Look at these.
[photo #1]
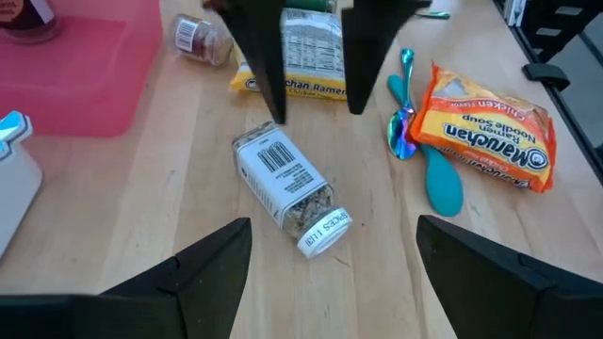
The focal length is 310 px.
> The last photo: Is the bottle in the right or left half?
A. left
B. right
A
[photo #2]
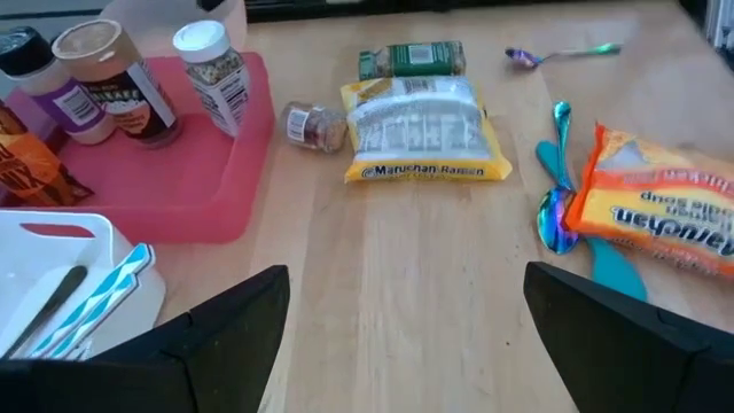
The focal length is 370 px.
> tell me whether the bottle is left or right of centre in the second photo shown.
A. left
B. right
A
